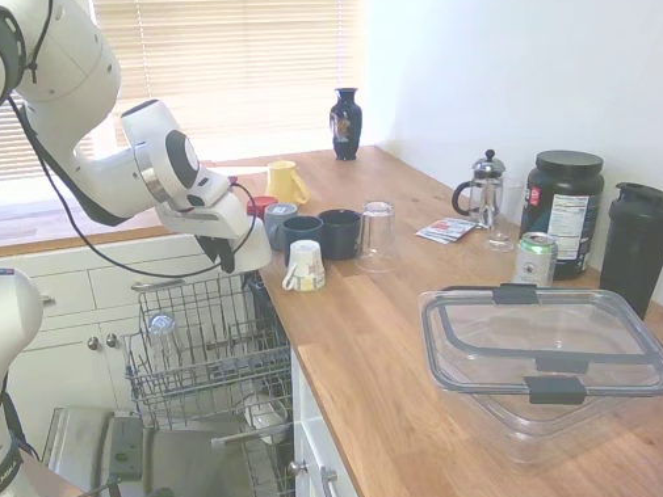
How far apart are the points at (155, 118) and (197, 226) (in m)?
0.215
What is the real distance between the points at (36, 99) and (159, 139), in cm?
21.8
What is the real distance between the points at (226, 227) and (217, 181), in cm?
7.9
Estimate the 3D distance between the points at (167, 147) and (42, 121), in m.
0.187
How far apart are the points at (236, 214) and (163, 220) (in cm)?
18.6
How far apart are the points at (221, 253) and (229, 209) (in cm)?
13.0
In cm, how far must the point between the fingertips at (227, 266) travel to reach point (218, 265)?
1.9
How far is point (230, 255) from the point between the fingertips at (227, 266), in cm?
3.4
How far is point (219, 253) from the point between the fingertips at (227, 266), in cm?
5.0
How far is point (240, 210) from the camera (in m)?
0.871
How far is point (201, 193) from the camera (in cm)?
84.2
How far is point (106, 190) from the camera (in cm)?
76.1
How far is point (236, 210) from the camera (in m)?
0.865
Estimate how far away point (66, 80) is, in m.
0.608
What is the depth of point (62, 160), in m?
0.741
